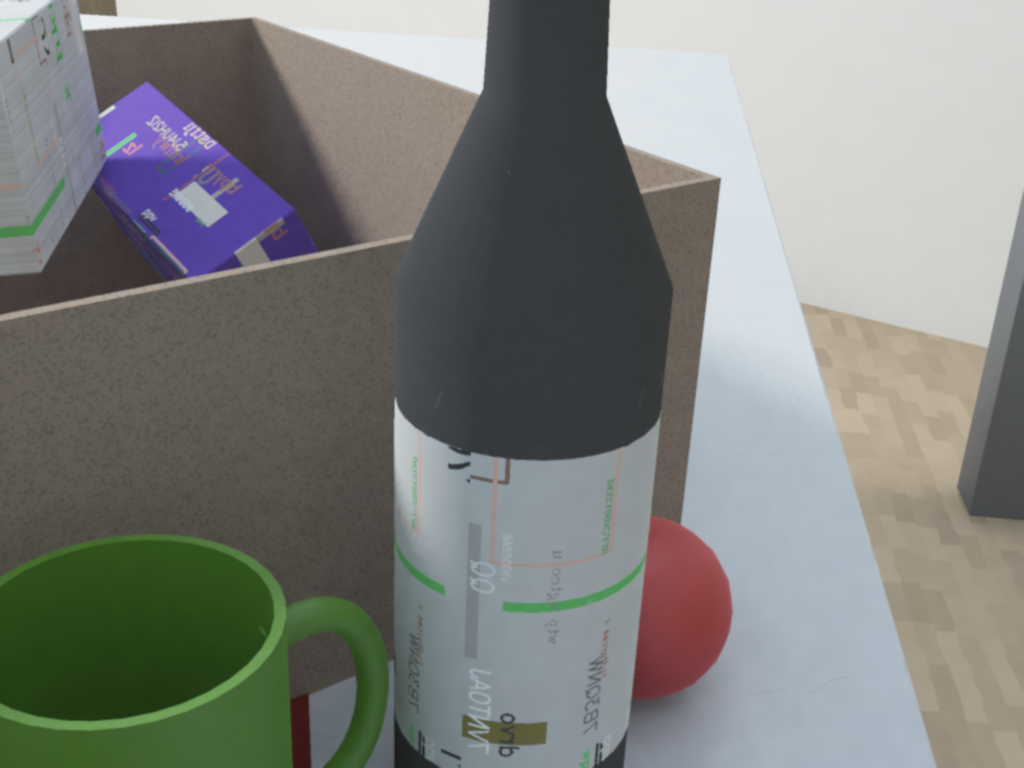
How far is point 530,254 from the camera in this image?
312mm

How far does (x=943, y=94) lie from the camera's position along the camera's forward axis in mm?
2767

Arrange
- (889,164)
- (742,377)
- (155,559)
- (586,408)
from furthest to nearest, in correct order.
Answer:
(889,164)
(742,377)
(155,559)
(586,408)

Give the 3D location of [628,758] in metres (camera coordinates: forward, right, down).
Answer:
(0.446, 0.041, 0.132)

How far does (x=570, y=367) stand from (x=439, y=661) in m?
0.10

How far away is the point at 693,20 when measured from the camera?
301.3cm

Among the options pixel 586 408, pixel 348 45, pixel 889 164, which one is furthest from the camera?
pixel 889 164

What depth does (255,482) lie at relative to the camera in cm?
41.8

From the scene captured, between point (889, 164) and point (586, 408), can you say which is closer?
point (586, 408)

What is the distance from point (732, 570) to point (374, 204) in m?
0.30

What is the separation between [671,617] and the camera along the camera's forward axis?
0.44 meters

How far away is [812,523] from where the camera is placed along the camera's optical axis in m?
0.59

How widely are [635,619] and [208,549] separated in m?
0.13

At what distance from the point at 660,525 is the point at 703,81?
111.1cm

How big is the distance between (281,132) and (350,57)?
104mm

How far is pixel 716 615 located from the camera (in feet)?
1.48

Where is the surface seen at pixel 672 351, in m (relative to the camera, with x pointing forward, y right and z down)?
(0.524, 0.067, -0.013)

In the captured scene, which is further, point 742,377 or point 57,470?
point 742,377

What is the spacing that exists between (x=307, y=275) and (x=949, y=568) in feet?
6.13

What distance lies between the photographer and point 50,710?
362 mm

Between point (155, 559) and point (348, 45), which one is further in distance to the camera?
point (348, 45)

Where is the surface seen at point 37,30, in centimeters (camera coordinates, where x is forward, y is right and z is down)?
(55.0, -20.6, -15.4)

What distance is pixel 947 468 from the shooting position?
2374 millimetres
